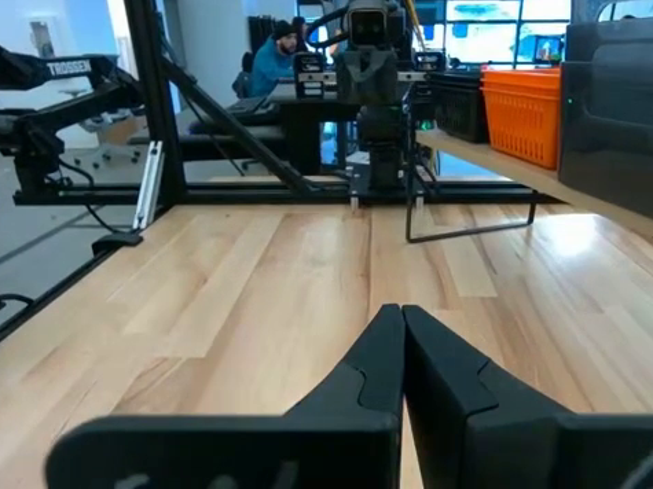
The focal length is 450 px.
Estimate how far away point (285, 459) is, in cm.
3.5
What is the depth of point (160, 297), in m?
0.467
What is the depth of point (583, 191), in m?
0.303
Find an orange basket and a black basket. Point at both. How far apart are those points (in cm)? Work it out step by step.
Orange basket: at (521, 91), depth ≈ 36.2 cm
Black basket: at (459, 106), depth ≈ 46.8 cm
Difference in the image plane ≈ 3.5 cm
Depth difference = 46.8 − 36.2 = 10.6 cm
Distance = √(difference in the image plane² + depth difference²) = √(3.5² + 10.6²) = 11.2 cm
